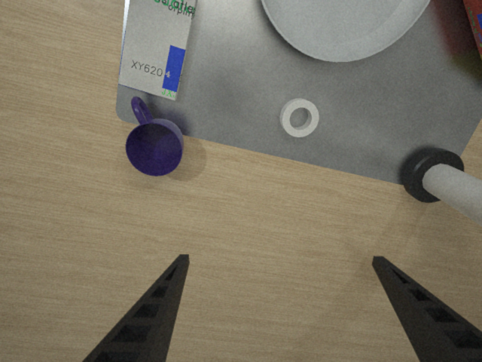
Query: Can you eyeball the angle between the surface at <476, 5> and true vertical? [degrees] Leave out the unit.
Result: 9
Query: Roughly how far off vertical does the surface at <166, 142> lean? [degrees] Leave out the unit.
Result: 90
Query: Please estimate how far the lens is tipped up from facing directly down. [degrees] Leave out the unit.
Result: 23
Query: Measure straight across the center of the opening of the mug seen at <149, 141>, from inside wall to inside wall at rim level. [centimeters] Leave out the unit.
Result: 6.9
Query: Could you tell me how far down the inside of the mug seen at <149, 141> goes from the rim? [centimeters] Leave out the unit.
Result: 5.3
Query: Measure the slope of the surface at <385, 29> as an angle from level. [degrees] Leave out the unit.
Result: 29
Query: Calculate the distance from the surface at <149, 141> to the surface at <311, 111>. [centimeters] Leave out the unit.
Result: 23.6
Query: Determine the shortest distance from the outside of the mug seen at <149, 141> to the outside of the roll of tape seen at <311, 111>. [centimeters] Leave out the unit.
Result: 14.2
